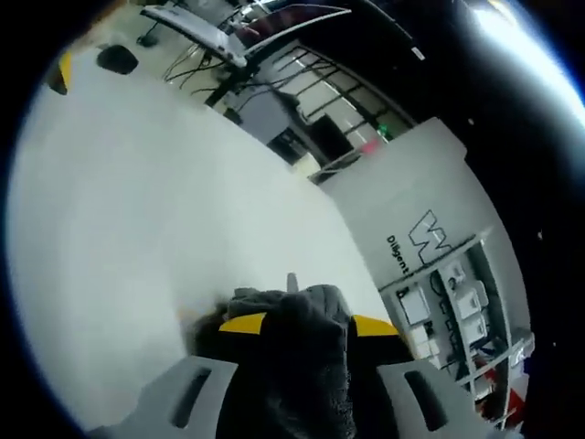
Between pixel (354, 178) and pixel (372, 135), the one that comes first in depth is pixel (354, 178).
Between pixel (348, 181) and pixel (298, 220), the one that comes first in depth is pixel (298, 220).
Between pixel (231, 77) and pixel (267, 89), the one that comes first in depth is pixel (231, 77).
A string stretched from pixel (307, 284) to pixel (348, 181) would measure 2.45 m.
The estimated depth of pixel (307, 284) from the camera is 0.33 m.
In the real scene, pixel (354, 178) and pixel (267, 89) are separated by 1.68 m, point to point.
